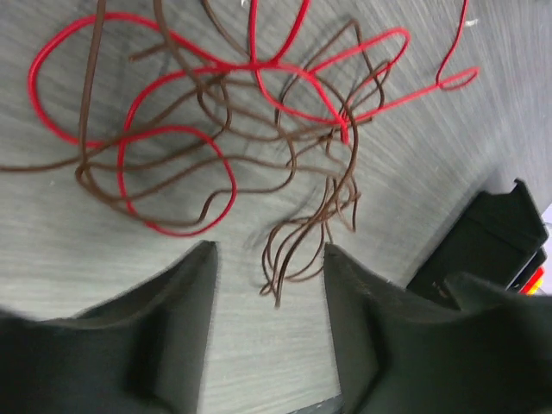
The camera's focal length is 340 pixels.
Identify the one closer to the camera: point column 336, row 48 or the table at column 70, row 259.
the table at column 70, row 259
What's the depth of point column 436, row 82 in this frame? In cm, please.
about 21.8 centimeters
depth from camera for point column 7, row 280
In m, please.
about 0.120 meters
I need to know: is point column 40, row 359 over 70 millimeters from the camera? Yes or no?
no
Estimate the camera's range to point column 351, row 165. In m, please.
about 0.198 meters
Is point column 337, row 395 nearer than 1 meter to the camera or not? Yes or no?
yes
